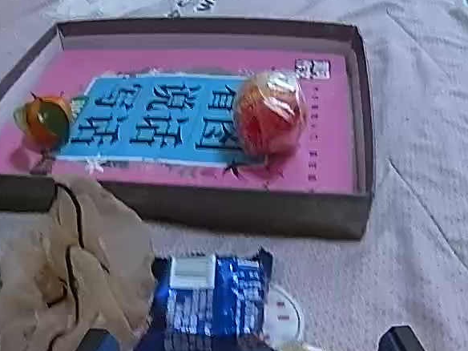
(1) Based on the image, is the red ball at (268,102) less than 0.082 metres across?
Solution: yes
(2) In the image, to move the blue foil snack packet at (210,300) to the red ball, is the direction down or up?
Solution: up
